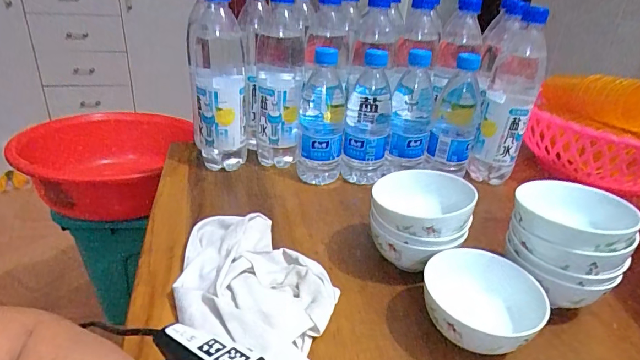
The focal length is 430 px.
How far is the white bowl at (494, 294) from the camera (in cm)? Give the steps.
Endpoints: (424, 302), (549, 303)
Actual size ~ 10.7 cm
Size in the image = sqrt((549 - 424)**2 + (303 - 302)**2) = 125 px
Depth = focal length * actual size / size in the image = 430 * 10.7 / 125 = 36.8 cm
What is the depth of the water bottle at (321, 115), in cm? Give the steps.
Endpoints: (327, 46), (316, 185)
Actual size ~ 18.9 cm
Size in the image = sqrt((327 - 316)**2 + (185 - 46)**2) = 139 px
Depth = focal length * actual size / size in the image = 430 * 18.9 / 139 = 58.5 cm
